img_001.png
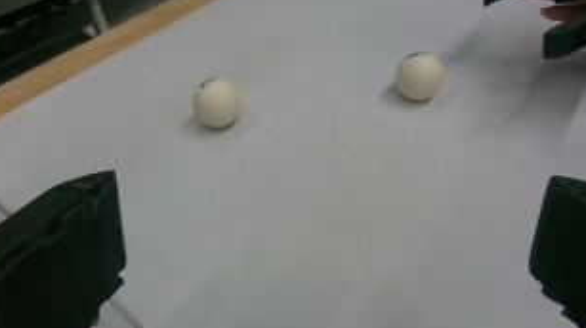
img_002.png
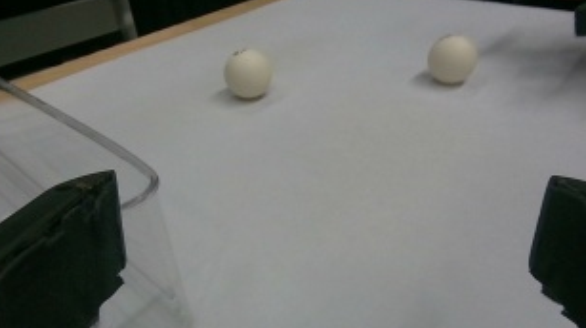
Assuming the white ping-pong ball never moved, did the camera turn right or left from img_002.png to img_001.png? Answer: left
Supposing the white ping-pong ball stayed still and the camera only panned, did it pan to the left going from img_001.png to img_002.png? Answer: no
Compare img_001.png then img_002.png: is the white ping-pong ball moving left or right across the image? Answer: left
